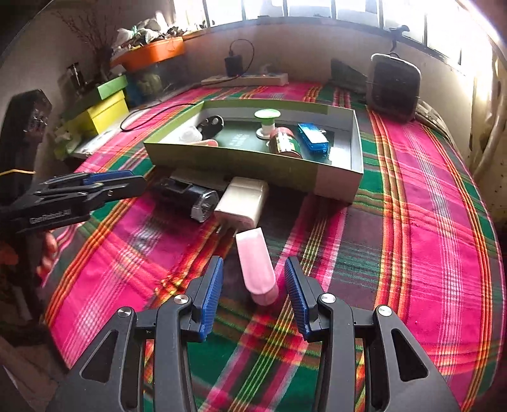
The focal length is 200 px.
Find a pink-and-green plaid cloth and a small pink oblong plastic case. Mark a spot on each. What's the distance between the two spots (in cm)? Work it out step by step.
Pink-and-green plaid cloth: pixel (412, 222), depth ≈ 13.7 cm
Small pink oblong plastic case: pixel (257, 265), depth ≈ 11.1 cm
Gap in the image plane ≈ 14.8 cm
Depth gap = 13.7 − 11.1 = 2.6 cm
Total distance = √(gap in the image plane² + depth gap²) = √(14.8² + 2.6²) = 15.0 cm
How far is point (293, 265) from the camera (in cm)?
10.6
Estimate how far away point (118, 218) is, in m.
0.178
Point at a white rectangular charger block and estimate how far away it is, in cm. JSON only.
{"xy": [242, 203], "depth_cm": 14.7}
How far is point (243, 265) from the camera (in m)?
0.112
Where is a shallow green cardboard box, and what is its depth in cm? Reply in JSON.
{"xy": [253, 158], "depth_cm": 16.3}
